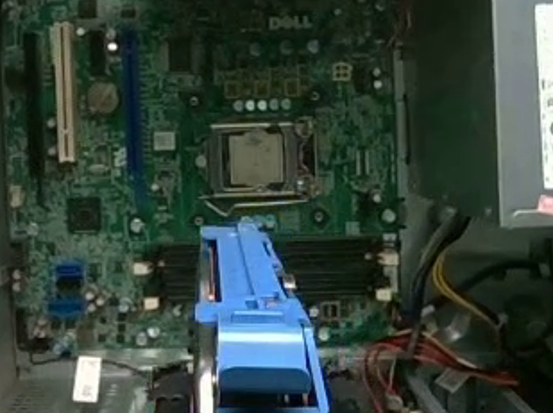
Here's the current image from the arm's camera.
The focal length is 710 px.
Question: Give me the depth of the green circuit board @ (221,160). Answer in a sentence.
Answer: The camera sees the green circuit board @ (221,160) at a depth of 0.435 m.

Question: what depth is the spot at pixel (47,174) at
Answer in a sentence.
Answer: From the viewpoint of this photo, the spot at pixel (47,174) is 0.433 m away.

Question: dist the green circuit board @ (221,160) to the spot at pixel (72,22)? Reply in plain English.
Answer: Straight-line distance, the green circuit board @ (221,160) to the spot at pixel (72,22): 0.127 m.

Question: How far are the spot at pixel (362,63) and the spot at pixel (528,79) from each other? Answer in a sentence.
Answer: distance from the spot at pixel (362,63) to the spot at pixel (528,79) is roughly 0.149 m

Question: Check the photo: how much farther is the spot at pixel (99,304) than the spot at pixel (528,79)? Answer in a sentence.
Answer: Subtracting the depth of the spot at pixel (528,79) from that of the spot at pixel (99,304) gives 0.129 m.

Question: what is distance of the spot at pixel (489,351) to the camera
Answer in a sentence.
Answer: The spot at pixel (489,351) has a depth from the camera of 0.476 m.

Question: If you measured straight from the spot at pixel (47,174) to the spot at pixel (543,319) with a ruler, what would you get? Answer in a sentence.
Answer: The straight-line distance between the spot at pixel (47,174) and the spot at pixel (543,319) is 0.325 m.

